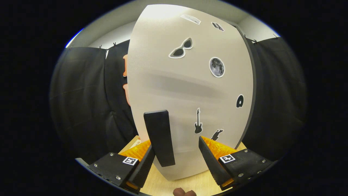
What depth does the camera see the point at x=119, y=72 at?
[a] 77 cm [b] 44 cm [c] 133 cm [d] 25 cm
[a] 77 cm
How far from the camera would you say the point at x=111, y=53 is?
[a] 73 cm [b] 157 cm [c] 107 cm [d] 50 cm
[a] 73 cm
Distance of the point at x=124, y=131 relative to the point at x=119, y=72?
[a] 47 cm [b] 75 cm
[b] 75 cm
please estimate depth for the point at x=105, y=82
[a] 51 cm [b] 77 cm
[b] 77 cm
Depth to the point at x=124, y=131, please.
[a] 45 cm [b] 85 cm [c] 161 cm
[b] 85 cm
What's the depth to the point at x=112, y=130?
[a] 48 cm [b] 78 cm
[b] 78 cm
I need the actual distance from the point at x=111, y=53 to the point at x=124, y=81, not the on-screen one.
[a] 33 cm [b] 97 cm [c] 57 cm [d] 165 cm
[c] 57 cm
